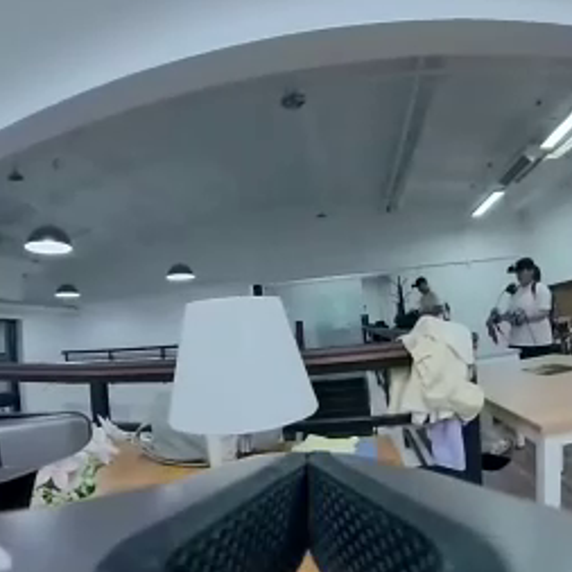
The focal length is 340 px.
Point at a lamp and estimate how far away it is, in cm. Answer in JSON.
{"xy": [240, 365], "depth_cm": 40.6}
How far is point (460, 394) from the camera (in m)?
0.85
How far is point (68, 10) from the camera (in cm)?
131.1
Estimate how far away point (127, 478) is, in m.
0.65
